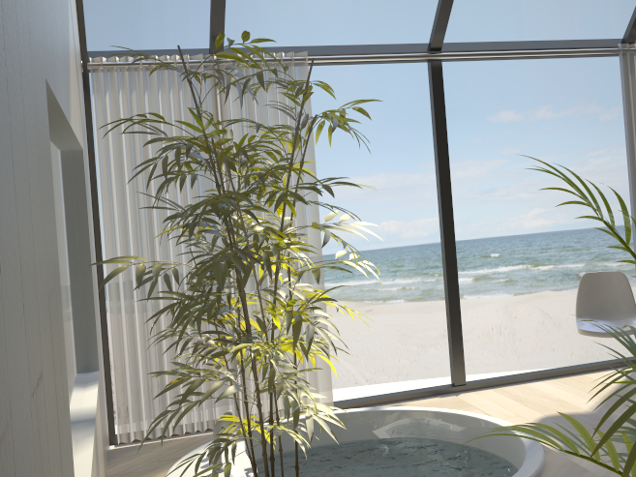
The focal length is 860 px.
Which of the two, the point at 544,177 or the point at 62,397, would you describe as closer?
the point at 62,397

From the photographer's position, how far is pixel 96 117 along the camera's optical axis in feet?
15.3

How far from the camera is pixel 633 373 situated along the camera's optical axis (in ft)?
17.5

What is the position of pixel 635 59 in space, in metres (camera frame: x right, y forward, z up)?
(2.06, 5.39, 1.16)

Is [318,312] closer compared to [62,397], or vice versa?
[62,397]

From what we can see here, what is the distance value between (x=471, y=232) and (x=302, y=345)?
13770 millimetres

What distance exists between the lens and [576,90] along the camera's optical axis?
15468 mm

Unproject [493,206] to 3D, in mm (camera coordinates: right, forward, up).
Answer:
(3248, 15704, 589)

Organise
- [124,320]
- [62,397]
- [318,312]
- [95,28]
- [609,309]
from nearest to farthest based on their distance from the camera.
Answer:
1. [62,397]
2. [318,312]
3. [124,320]
4. [609,309]
5. [95,28]

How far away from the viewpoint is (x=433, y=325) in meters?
15.8

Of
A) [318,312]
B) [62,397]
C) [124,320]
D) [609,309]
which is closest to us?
[62,397]

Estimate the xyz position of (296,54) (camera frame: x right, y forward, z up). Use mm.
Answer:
(-123, 4908, 1062)

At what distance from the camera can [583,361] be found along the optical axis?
51.8ft

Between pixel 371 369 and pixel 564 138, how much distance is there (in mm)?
5549

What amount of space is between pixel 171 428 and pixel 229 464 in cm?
267

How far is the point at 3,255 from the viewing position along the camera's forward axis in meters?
0.86

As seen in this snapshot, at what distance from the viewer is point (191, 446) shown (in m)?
4.23

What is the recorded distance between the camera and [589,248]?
51.3 ft

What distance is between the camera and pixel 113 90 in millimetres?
4669

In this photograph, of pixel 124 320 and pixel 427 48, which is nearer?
pixel 124 320

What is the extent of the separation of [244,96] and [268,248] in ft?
8.56

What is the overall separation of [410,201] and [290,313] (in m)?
13.6

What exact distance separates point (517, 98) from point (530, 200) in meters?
1.92
